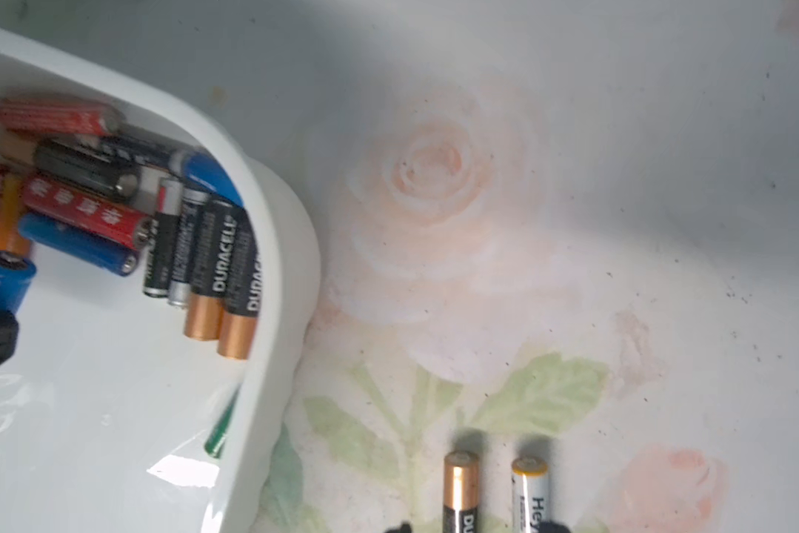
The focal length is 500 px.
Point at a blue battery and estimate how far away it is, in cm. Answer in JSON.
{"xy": [88, 247], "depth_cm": 18.9}
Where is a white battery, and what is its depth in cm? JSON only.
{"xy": [527, 470], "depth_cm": 18.7}
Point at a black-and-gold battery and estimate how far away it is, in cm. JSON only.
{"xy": [463, 463], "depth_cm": 18.8}
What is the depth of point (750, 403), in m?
0.19
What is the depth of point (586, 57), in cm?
18.8
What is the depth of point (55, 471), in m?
0.21
